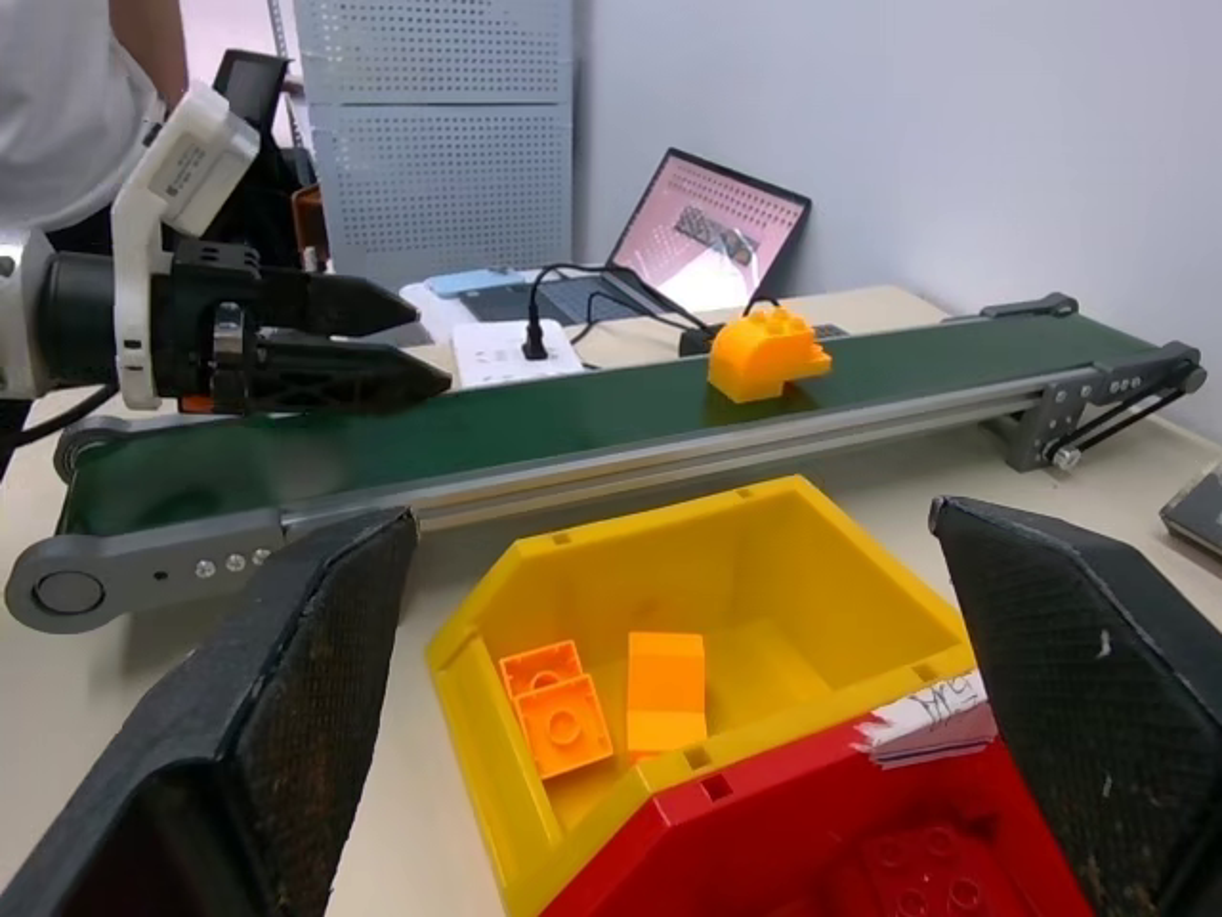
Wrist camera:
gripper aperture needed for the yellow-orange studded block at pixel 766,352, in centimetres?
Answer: Close to 6.2 cm.
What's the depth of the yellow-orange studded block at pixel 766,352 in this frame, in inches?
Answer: The depth is 15.9 in.
